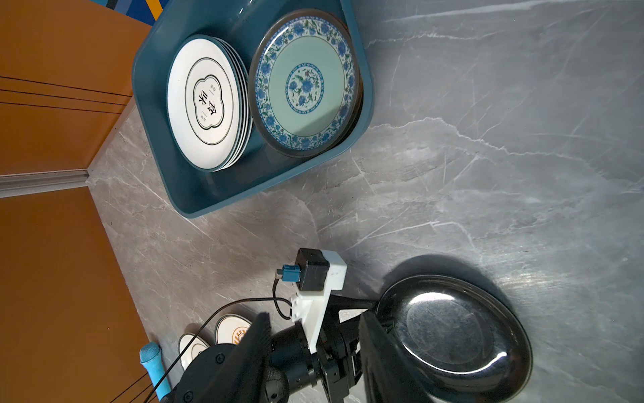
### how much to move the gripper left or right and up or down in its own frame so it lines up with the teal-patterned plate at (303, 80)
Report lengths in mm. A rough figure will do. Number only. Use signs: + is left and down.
[10, -80]

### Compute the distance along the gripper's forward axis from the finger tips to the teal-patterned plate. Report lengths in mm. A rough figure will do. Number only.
243

